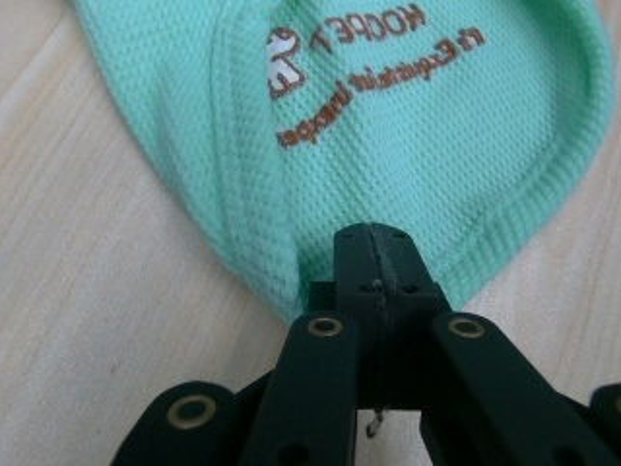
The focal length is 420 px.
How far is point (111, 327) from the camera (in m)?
0.10
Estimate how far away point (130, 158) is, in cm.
11.5
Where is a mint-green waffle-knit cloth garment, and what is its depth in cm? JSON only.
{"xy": [325, 115], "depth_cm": 10.5}
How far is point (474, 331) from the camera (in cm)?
7.1
